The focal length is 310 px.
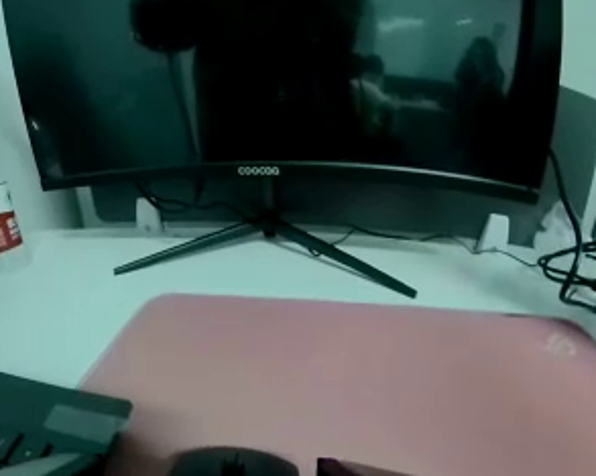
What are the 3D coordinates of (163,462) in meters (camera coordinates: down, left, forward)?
(0.108, 0.061, 0.112)

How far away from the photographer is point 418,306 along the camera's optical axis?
0.926 feet

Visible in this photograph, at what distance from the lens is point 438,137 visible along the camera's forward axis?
310 mm

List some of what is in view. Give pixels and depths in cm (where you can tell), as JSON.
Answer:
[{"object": "wide curved monitor", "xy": [281, 7]}, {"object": "pink mat", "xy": [413, 373], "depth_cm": 19.6}]

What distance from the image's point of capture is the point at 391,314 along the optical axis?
26.3cm

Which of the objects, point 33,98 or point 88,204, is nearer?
point 33,98

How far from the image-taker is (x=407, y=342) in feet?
0.748

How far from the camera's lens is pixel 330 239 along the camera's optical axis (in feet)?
1.467

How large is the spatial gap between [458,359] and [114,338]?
265 millimetres

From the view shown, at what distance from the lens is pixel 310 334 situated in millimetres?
228

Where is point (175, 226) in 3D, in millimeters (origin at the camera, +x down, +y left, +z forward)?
(-24, 193, 474)

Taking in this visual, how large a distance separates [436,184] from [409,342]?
6.77 inches

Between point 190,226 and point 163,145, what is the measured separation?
0.174 meters

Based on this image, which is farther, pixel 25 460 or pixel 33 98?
pixel 33 98

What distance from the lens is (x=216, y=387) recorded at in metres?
0.167

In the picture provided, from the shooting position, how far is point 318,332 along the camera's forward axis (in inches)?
9.11

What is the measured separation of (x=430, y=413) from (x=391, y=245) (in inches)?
11.68

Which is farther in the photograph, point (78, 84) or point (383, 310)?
point (78, 84)
